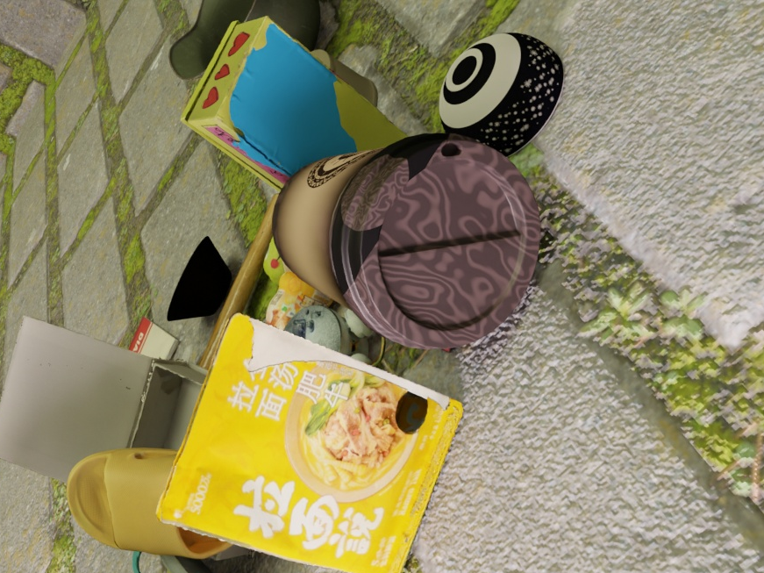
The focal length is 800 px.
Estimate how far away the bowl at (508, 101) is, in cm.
74.3
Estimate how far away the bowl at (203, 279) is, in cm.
106.2
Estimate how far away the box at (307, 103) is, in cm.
83.5
